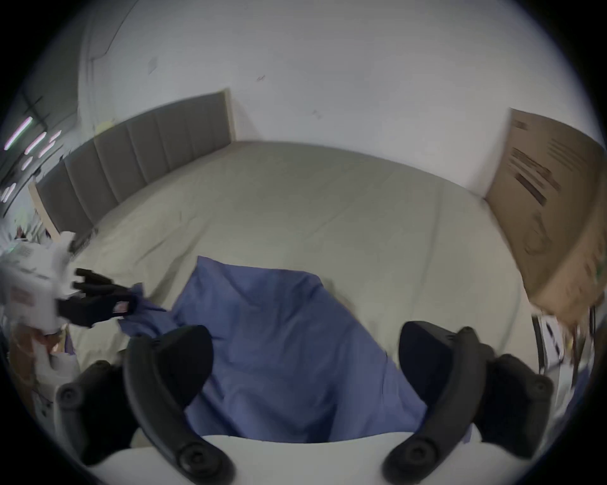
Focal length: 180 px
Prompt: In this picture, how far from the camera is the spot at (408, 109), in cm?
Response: 54.2cm.

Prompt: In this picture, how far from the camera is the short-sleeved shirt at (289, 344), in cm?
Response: 19.7cm.

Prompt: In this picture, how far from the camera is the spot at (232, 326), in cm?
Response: 21.1cm.

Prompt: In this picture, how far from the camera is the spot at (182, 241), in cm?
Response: 33.1cm.

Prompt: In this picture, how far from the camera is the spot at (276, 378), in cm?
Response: 16.5cm.

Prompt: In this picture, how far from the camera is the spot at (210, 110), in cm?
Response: 73.6cm.

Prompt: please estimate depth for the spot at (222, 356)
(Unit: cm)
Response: 18.1cm.

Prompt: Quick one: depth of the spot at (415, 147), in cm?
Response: 63.5cm.

